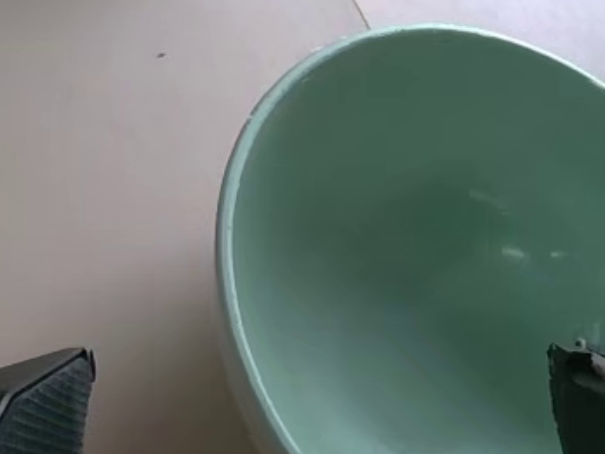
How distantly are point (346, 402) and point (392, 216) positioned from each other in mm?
53

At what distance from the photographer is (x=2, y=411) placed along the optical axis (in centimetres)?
6.9

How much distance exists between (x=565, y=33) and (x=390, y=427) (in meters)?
0.196

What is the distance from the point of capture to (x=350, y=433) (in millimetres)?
167

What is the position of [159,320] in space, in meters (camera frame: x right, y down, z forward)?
(-0.037, 0.024, 0.173)

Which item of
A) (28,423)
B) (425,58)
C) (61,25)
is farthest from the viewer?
(61,25)

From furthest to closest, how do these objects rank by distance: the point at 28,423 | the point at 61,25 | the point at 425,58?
1. the point at 61,25
2. the point at 425,58
3. the point at 28,423

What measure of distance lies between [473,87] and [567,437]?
107mm

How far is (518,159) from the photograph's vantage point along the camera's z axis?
0.630 feet

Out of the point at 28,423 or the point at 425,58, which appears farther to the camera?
the point at 425,58

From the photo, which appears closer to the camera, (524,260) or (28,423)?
(28,423)

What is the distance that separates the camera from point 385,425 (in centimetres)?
17.4

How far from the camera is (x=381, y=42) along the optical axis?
159mm

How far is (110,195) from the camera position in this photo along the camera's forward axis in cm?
18.5

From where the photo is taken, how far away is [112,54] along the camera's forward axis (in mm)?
206

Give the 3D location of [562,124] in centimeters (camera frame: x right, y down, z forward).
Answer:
(6.8, -2.6, 18.7)

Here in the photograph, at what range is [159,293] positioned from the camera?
0.177 metres

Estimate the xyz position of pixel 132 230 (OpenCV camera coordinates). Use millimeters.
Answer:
(-46, 1, 183)

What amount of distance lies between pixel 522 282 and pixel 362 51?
8.5 cm

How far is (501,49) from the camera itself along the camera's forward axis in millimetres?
176

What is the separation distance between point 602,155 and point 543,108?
2.1 cm

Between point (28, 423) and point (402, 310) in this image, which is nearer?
point (28, 423)

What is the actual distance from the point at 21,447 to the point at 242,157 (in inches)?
2.78
